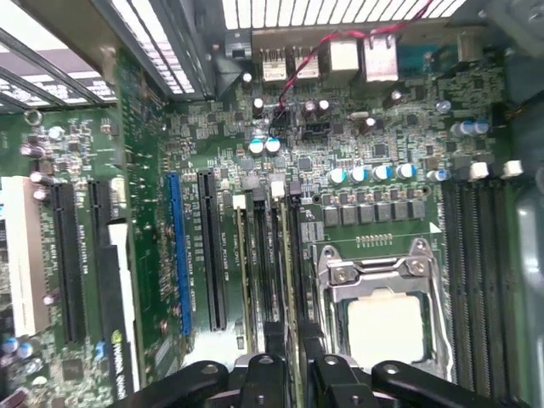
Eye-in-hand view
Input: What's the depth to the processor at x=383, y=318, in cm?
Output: That's 19.5 centimetres.
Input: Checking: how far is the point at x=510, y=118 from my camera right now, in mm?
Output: About 199 millimetres from the camera.
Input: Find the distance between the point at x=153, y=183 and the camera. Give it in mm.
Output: That's 155 millimetres.
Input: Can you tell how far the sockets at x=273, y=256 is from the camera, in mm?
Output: About 198 millimetres from the camera.
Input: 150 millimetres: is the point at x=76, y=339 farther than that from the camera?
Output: Yes
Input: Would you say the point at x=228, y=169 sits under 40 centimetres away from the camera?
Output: Yes
